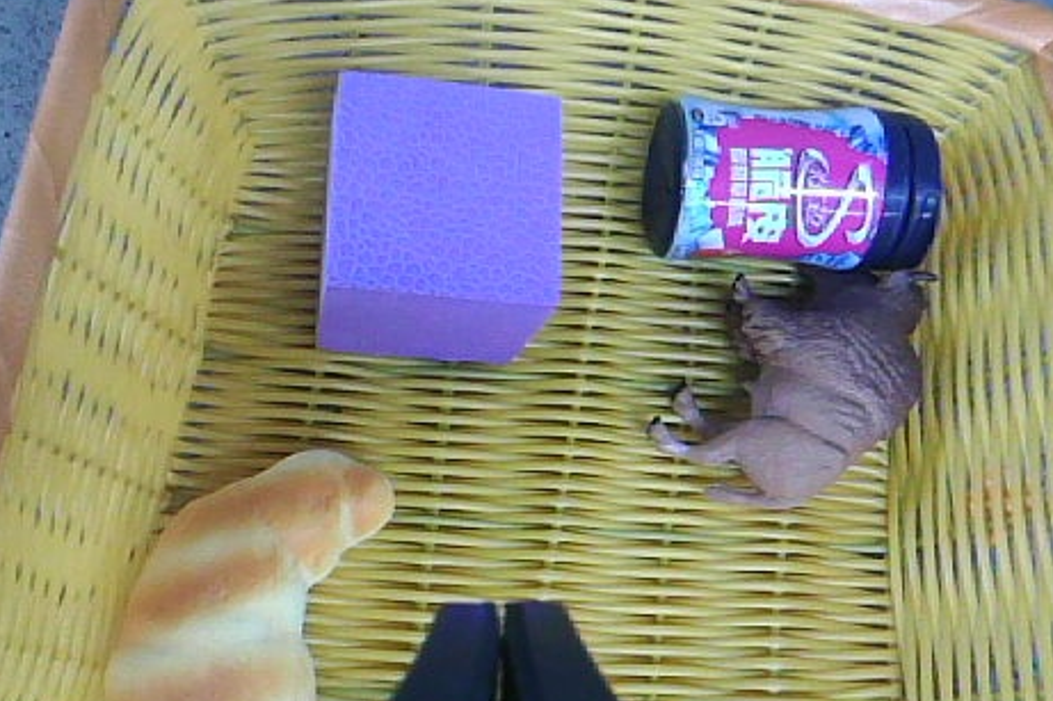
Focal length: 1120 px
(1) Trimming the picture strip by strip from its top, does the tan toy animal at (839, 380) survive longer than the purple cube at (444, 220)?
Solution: Yes
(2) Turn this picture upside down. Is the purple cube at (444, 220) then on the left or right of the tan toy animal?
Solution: Right
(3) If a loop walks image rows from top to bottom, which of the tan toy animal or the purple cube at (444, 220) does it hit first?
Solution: The purple cube
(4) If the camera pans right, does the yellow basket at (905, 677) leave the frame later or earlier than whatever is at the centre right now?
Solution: Later
